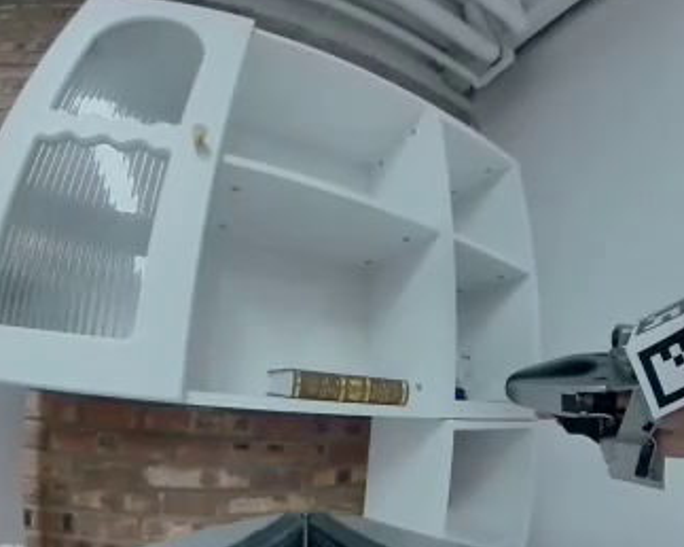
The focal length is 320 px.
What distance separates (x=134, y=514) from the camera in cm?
42.8

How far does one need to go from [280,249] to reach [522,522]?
2.579 feet

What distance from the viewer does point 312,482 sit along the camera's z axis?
2.048ft

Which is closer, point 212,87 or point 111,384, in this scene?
point 111,384

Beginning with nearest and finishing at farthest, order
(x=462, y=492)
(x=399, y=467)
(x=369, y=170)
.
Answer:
1. (x=399, y=467)
2. (x=462, y=492)
3. (x=369, y=170)

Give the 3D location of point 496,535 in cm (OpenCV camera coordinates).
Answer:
(35.9, 53.4, 51.3)

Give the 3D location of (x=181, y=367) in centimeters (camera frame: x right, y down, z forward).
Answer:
(-17.0, 9.4, 30.0)

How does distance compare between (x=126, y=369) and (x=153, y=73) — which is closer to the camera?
(x=126, y=369)

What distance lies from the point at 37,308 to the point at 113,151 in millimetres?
212

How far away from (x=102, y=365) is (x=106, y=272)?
10.4 cm

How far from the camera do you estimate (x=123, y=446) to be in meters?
0.469

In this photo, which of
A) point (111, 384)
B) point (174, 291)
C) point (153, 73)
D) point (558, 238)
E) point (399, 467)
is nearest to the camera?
point (111, 384)

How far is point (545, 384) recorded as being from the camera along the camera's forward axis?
0.268 metres

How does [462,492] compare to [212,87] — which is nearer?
[212,87]

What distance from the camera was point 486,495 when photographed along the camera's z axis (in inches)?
23.82

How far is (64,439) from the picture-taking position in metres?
0.417

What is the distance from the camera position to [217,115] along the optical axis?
422 millimetres

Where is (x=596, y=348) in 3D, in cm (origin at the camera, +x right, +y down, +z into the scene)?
(74.5, 17.5, 80.4)

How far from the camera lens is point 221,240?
0.618 m

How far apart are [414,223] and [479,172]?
43.2 cm

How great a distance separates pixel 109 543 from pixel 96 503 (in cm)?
9.3

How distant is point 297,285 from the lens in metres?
0.678

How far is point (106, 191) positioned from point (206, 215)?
4.89 inches
